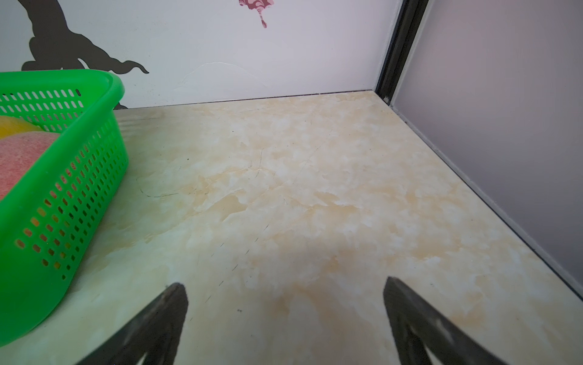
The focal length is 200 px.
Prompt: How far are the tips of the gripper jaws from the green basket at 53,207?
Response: 183 millimeters

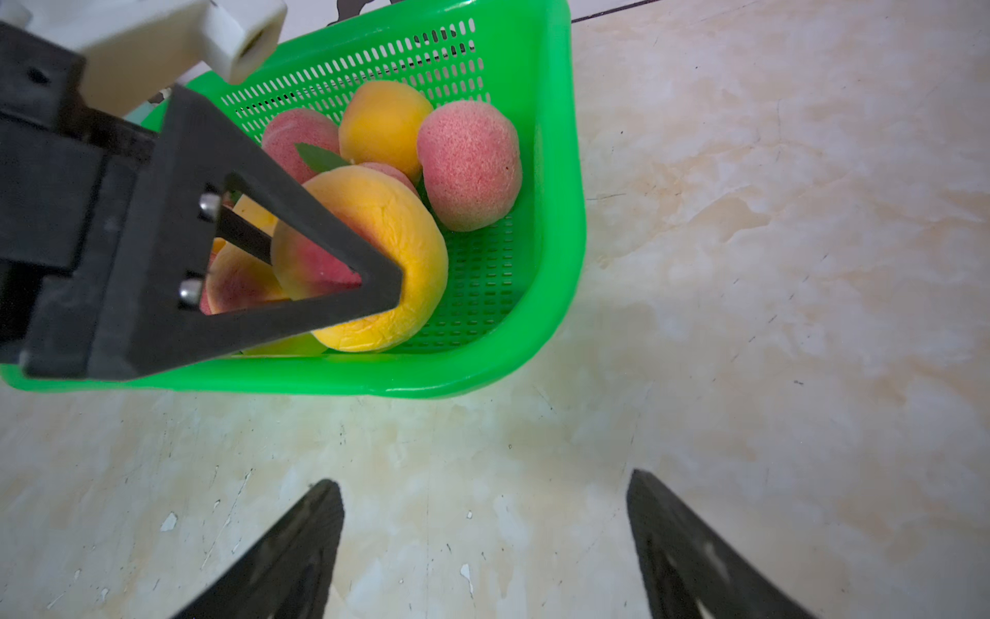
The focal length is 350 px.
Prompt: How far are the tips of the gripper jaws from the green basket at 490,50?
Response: 276 millimeters

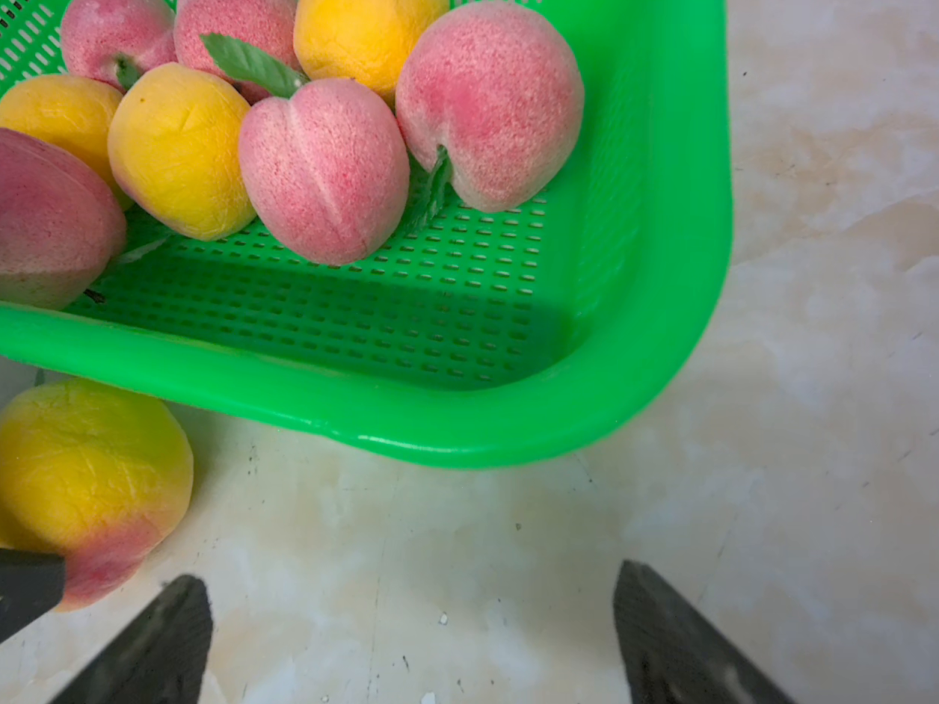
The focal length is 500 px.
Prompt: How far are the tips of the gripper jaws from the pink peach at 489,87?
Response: 168 millimeters

